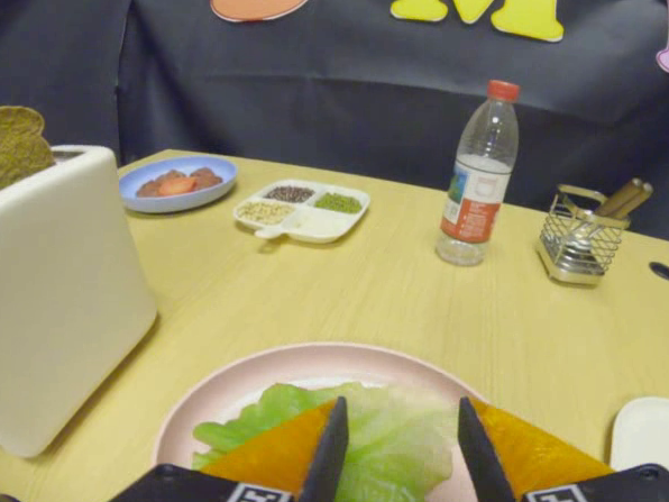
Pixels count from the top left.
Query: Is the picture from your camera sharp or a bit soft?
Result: The picture is a bit soft, with fine details such as the bottle's label text blurred.
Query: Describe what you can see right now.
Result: My gripper is over a pink plate of lettuce on a light wooden table, with a white toaster holding bread, a blue dish of food, a divided tray of grains or beans, a clear bottle with a red cap and a wire basket of utensils around it.
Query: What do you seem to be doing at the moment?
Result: I seem to be handling food, with my open gripper at a plate of lettuce, either placing a leaf or about to pick one up.
Query: Distance of the pink plate near column 216, row 396 relative to point column 574, row 88? Roughly is fine.
Result: Somewhere around 81 centimeters.
Query: The pink plate near column 216, row 396 — depth? Roughly is fine.
Result: Its depth is about 21 centimeters.
